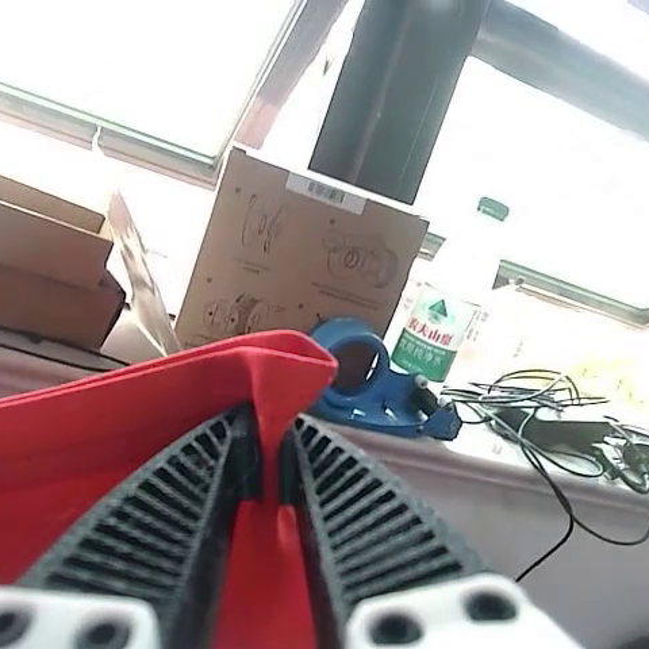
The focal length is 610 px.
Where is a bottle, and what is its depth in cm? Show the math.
Location: (441, 318)
Edges: (428, 274), (482, 301)
Span in the image = sqrt((482 - 428)^2 + (301 - 274)^2) = 60 px
Real span ≈ 5.7 cm
Distance from the camera = focal length * real span / span in the image = 610 * 5.7 / 60 = 58.0 cm
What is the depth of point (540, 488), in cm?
56.5
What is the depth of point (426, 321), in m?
0.586
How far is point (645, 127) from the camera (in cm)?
84.5
